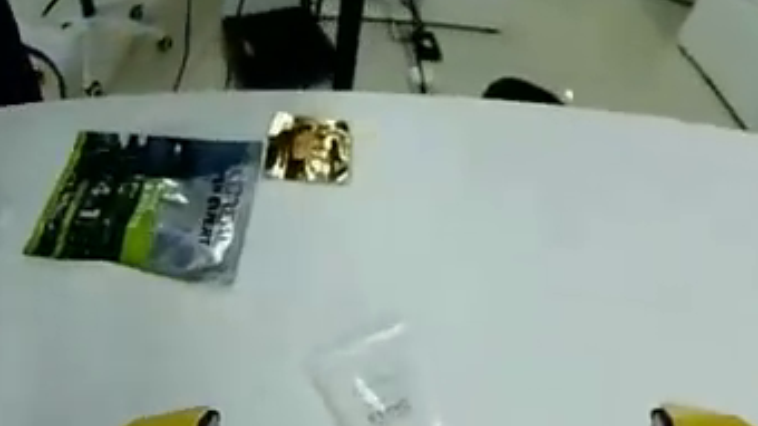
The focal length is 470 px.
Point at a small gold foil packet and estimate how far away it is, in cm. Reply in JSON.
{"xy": [308, 150], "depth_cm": 33.3}
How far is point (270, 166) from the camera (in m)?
0.32
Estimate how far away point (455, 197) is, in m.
0.34
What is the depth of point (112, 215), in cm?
25.7
